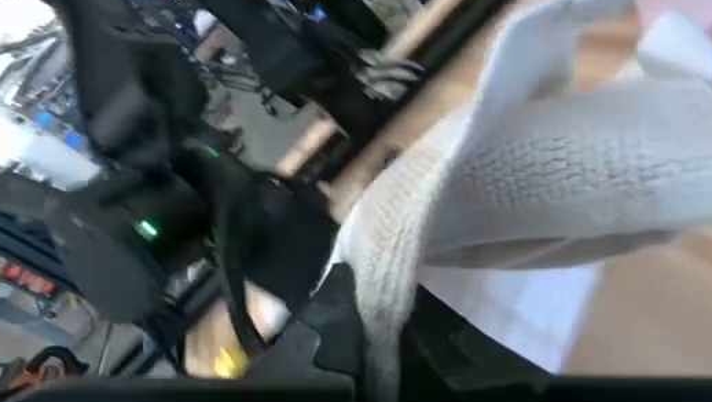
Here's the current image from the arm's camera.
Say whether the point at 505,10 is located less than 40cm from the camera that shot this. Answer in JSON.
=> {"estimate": false}
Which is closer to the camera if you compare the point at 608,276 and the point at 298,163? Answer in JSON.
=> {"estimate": "point at 608,276"}
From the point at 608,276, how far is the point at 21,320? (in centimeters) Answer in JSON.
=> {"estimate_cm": 395.4}
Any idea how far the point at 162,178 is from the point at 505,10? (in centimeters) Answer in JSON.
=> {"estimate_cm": 42.5}
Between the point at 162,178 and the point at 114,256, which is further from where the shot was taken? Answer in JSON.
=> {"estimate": "point at 162,178"}
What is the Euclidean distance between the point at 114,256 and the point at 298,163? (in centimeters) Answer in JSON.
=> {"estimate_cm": 42.0}
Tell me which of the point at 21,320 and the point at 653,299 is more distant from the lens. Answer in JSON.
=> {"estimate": "point at 21,320"}
